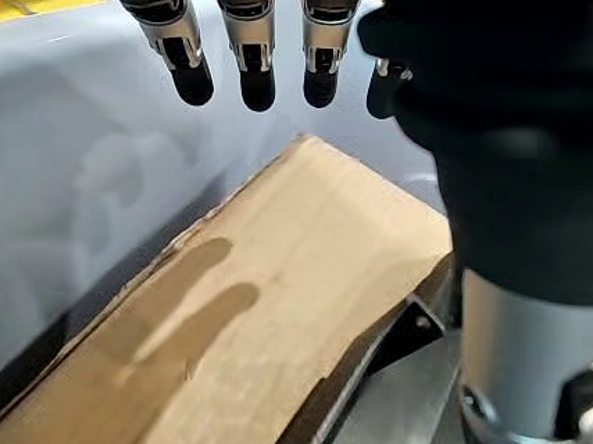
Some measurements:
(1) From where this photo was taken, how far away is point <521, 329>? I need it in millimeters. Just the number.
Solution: 83
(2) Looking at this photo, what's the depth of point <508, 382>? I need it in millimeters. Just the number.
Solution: 90
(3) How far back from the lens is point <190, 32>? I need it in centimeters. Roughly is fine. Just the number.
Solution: 15
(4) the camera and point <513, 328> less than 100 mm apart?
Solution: yes
